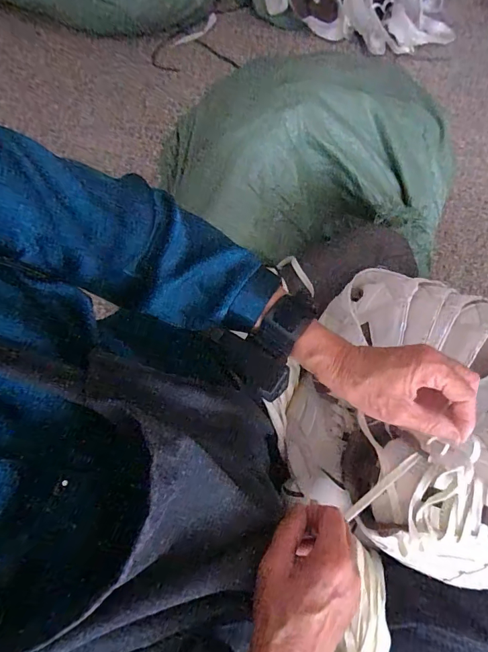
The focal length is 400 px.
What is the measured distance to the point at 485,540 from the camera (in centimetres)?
32.2

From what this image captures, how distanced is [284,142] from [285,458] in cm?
42.1

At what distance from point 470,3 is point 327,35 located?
450mm

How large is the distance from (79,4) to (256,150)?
1132 mm

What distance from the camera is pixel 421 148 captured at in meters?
0.660

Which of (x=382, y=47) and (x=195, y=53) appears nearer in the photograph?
(x=382, y=47)

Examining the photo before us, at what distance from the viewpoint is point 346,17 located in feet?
3.723

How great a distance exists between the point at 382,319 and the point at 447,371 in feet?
0.420

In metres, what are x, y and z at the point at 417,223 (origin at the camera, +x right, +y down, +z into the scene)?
(0.291, -0.170, 0.618)

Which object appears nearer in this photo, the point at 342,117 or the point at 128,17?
the point at 342,117

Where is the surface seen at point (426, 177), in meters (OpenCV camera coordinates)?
(0.330, -0.265, 0.662)

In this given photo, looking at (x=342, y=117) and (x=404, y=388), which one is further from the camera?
(x=342, y=117)

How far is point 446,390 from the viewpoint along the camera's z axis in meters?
0.302

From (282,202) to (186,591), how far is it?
494 mm

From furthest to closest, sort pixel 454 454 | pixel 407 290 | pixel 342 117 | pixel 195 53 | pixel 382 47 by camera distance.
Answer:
pixel 195 53 → pixel 382 47 → pixel 342 117 → pixel 407 290 → pixel 454 454

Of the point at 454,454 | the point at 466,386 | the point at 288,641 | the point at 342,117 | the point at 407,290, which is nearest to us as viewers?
the point at 288,641

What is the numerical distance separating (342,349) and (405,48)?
1.216 m

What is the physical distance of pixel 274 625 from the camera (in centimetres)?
26.2

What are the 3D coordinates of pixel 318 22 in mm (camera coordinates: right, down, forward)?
(239, -928, 1179)

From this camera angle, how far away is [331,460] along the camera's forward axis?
440 mm

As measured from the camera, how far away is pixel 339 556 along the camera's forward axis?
0.282 meters

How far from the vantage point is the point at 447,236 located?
93.6 cm

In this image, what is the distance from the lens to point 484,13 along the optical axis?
110.9 centimetres
